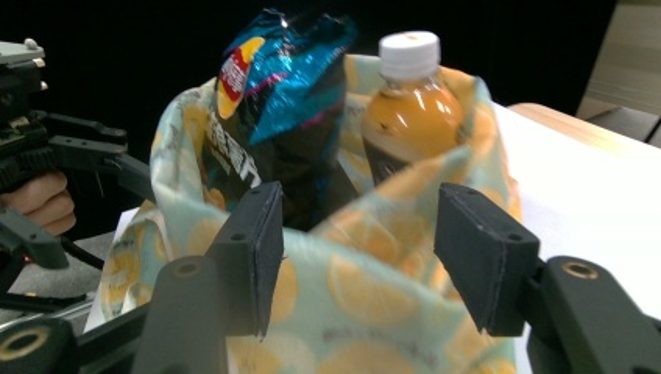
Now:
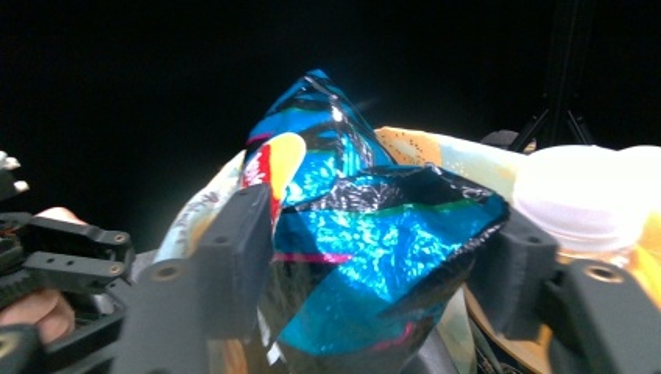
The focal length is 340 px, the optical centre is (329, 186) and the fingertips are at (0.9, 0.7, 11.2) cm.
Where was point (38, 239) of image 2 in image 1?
[55, 132]
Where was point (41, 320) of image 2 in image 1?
[55, 196]
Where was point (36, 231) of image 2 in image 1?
[53, 122]
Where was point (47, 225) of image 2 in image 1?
[61, 118]
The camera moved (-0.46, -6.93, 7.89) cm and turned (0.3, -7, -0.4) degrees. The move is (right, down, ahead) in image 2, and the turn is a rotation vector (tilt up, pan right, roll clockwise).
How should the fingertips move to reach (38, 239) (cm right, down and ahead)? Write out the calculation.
In image 1: (55, 132)
Lens distortion: small
Corrected for the turn = (55, 132) rotated by (-0.3, 7, 0.4) degrees = (118, 137)
Shift in y = 137 − 239 = -102 px
Pixels from centre = 137 − 186 = -49 px
Depth = (focal length × move down − pixels from centre × move ahead) ÷ shift = (340 × (-6.93) − (-49) × 7.89) ÷ (-102) = (-2356.2 − (-386.61)) ÷ (-102) = -1969.59 ÷ (-102) = 19.3 cm
Right of the camera ≈ -16.8 cm
Down from the camera ≈ 3.1 cm
From the fingertips = (right, down, depth) − fingertips = (-16.8, 3.1, 19.3) − (0.9, 0.7, 11.2) = (-17.7, 2.4, 8.1) cm
Is that point where the fingertips would close? no
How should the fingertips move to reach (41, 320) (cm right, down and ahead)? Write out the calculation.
In image 1: (55, 196)
Lens distortion: small
Corrected for the turn = (55, 196) rotated by (-0.3, 7, 0.4) degrees = (118, 195)
Shift in y = 195 − 320 = -125 px
Pixels from centre = 195 − 186 = 9 px
Depth = (focal length × move down − pixels from centre × move ahead) ÷ shift = (340 × (-6.93) − 9 × 7.89) ÷ (-125) = (-2356.2 − 71.01) ÷ (-125) = -2427.21 ÷ (-125) = 19.4 cm
Right of the camera ≈ -16.6 cm
Down from the camera ≈ 7.8 cm
From the fingertips = (right, down, depth) − fingertips = (-16.6, 7.8, 19.4) − (0.9, 0.7, 11.2) = (-17.5, 7.1, 8.2) cm
Is that point where the fingertips would close? no
